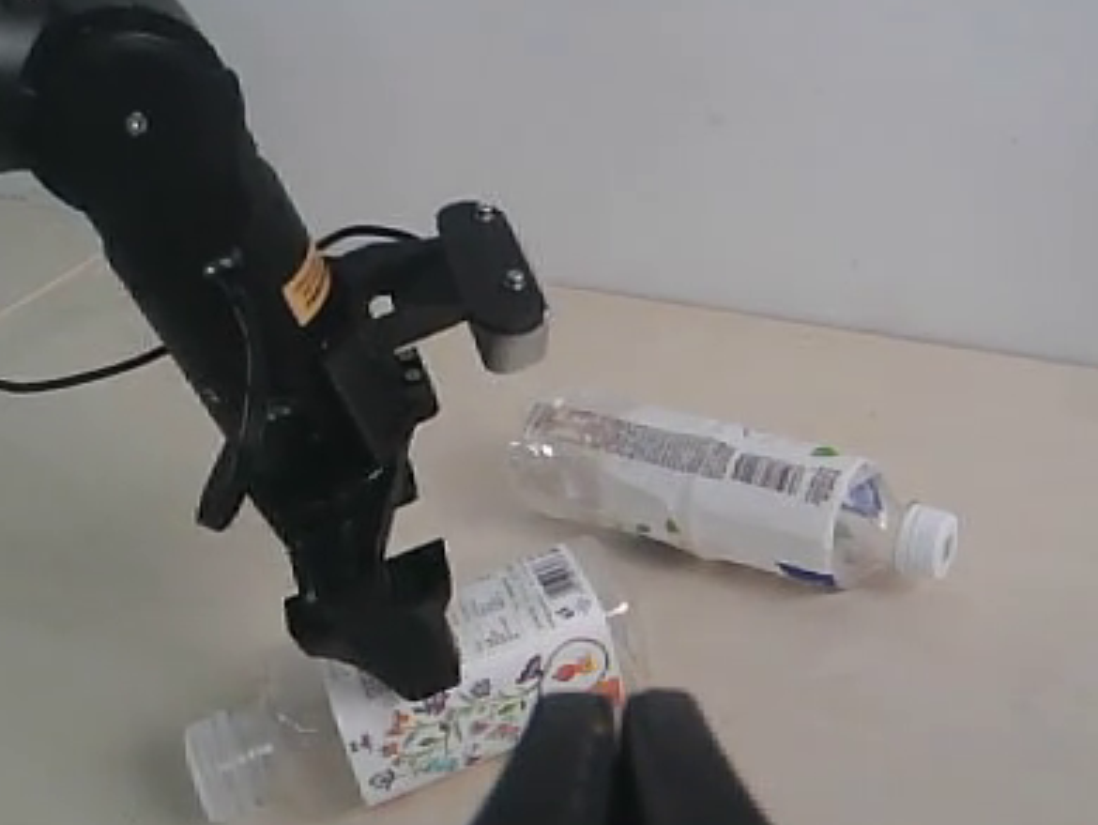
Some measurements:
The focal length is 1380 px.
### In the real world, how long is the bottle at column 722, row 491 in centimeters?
22

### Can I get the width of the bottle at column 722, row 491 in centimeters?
6

